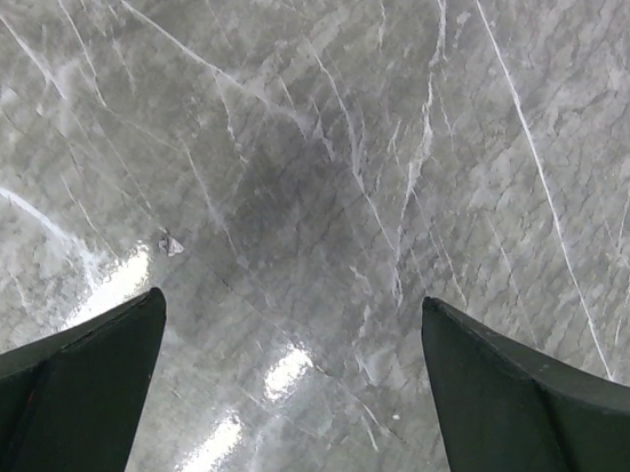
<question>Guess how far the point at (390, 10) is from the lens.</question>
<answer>0.245 m</answer>
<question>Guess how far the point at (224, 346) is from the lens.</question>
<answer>0.236 m</answer>
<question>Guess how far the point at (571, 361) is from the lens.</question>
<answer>0.282 m</answer>
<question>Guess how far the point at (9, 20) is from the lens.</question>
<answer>0.207 m</answer>
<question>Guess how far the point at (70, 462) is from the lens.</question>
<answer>0.090 m</answer>
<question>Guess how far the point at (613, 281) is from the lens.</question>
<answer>0.285 m</answer>
